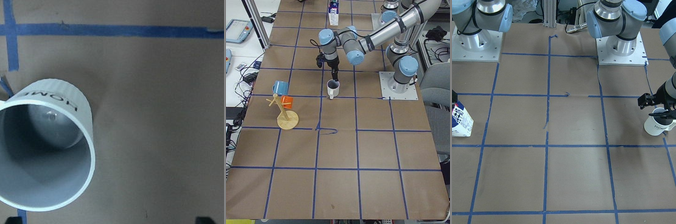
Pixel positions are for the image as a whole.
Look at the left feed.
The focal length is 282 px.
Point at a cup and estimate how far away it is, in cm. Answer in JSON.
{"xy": [35, 151], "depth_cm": 28.2}
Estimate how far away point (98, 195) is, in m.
0.309
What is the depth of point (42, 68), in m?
0.267
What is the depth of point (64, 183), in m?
0.227
